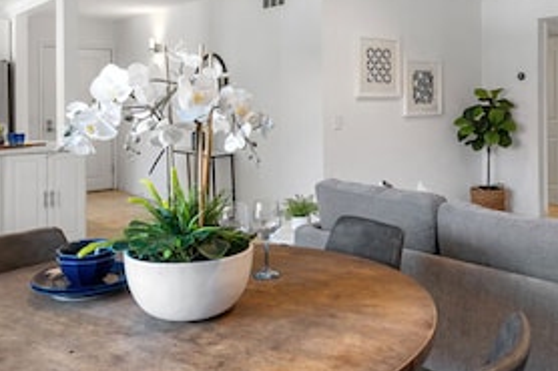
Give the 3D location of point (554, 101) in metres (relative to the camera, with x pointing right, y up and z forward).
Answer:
(3.23, 0.99, 6.87)

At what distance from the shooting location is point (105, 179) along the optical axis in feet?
29.6

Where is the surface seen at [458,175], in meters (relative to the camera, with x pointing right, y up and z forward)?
(1.94, 0.12, 6.48)

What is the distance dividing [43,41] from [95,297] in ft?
22.8

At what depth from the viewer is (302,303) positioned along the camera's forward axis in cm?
159

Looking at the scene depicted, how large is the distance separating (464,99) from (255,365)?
226 inches

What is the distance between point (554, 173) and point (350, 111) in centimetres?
298

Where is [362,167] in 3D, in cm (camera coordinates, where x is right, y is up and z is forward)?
(78, 18, 564)

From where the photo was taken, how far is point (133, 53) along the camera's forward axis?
852 centimetres

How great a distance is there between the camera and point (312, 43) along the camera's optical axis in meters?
5.35

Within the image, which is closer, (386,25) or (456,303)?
(456,303)

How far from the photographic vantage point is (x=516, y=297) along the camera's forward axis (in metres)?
2.25

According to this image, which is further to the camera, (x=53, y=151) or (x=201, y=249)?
(x=53, y=151)

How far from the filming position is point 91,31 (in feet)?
28.4

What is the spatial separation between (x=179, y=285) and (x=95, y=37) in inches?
314

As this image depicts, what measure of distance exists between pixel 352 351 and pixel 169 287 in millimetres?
425

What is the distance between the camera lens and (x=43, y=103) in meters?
7.96

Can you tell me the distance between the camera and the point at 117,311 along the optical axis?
1586mm

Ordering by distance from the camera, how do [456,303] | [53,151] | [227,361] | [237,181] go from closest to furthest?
[227,361]
[456,303]
[53,151]
[237,181]

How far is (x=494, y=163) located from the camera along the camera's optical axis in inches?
258

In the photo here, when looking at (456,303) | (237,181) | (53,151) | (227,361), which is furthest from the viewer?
(237,181)

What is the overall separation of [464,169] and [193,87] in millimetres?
5557
